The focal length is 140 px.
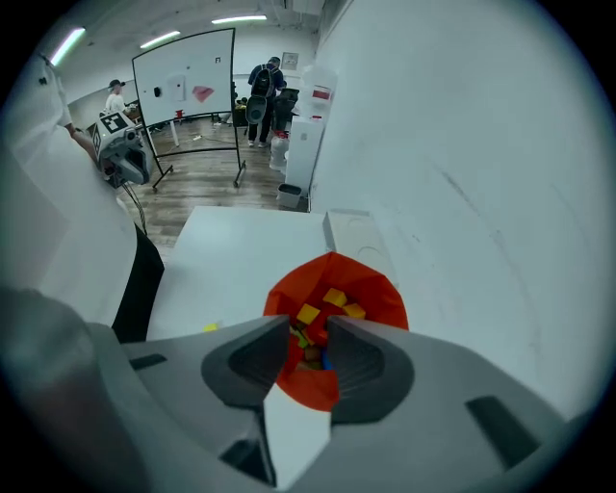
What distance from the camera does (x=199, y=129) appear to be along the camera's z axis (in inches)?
105.31

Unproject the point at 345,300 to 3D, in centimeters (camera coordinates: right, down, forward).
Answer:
(6.4, 9.4, 22.6)

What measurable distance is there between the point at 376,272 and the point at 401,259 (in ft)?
0.547

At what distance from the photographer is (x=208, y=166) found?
1.770 meters

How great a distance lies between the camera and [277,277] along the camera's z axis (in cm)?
34.6

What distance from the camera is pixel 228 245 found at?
37.0cm

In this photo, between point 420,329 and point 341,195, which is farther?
point 341,195

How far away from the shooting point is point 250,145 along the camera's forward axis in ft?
7.476

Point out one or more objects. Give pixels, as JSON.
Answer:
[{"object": "yellow block", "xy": [210, 328]}, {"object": "whiteboard", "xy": [183, 72]}]

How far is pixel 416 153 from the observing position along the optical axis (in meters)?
0.245

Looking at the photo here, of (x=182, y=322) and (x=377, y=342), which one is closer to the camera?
(x=377, y=342)

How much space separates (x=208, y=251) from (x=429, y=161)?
1.830 feet

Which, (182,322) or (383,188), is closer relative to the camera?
(182,322)

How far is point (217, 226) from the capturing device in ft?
1.300

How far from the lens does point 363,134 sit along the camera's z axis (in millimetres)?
475

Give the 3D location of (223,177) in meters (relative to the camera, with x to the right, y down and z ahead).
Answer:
(-1.083, -0.869, 1.661)

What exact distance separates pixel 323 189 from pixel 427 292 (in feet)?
3.120

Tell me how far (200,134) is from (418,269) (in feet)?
14.379
